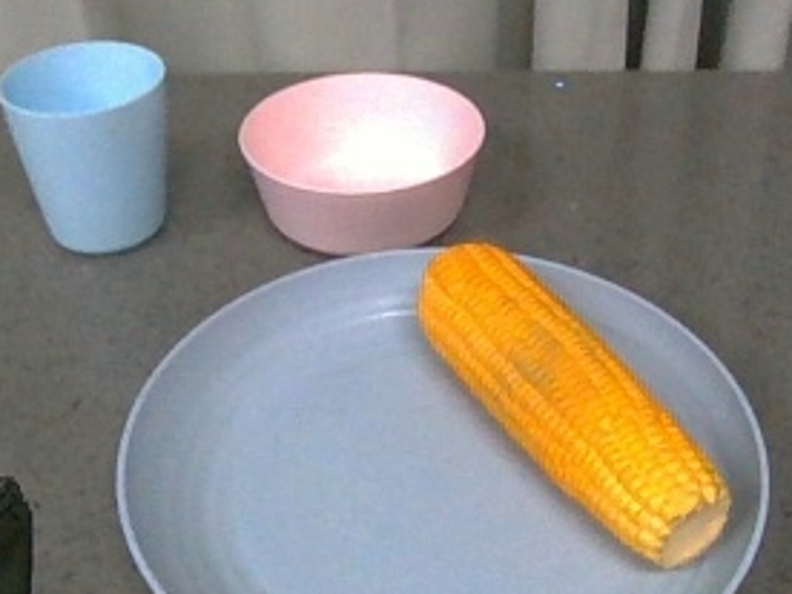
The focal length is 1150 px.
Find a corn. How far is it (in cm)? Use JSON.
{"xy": [540, 371], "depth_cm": 40.7}
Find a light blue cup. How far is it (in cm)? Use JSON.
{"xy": [113, 78], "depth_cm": 57.0}
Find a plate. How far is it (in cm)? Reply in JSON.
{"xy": [337, 520], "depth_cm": 40.6}
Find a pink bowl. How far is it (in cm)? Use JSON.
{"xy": [363, 156], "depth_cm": 61.8}
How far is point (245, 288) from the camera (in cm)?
53.8
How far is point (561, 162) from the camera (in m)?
0.635
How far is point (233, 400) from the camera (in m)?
0.450
